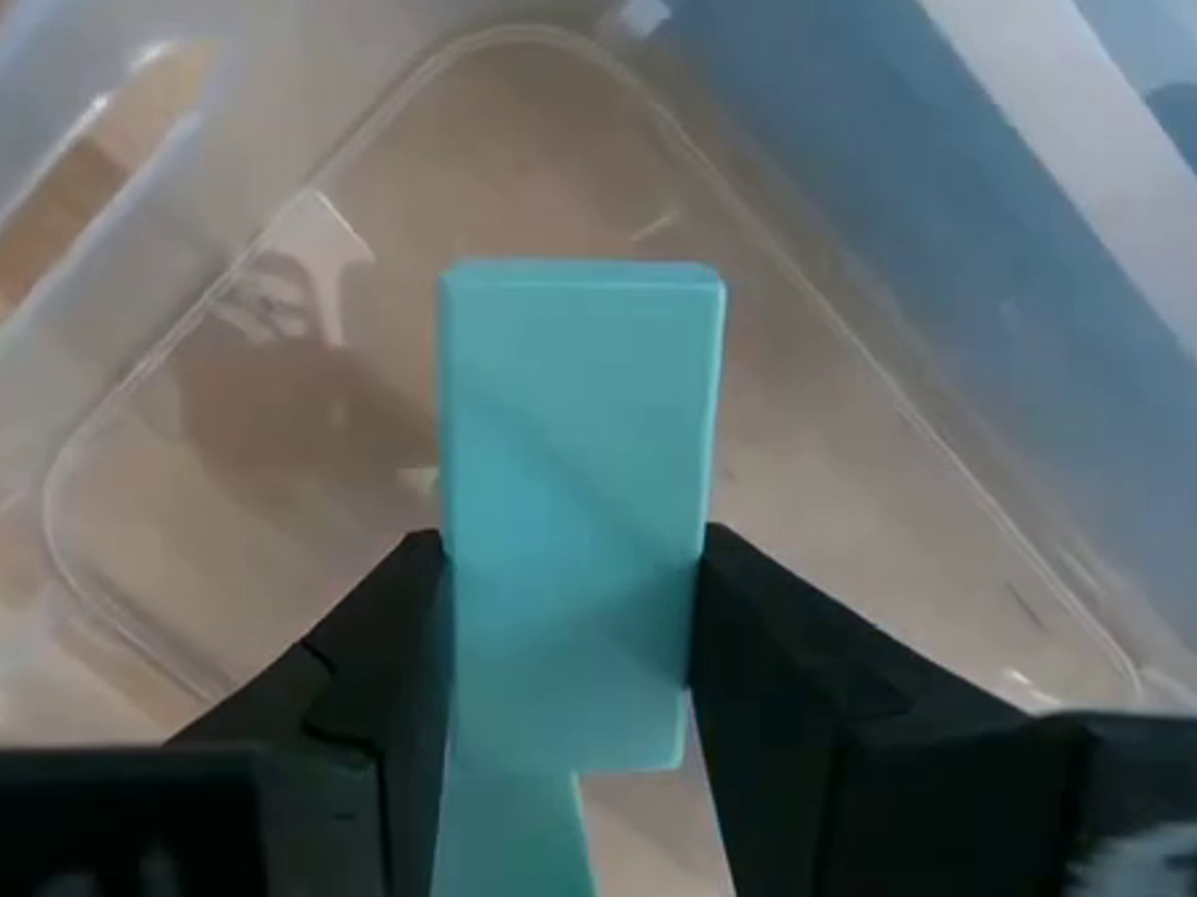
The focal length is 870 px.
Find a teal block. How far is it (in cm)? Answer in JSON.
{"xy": [582, 338], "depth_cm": 8.9}
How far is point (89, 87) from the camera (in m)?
0.13
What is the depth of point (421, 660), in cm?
7.6
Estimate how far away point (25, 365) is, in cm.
13.9
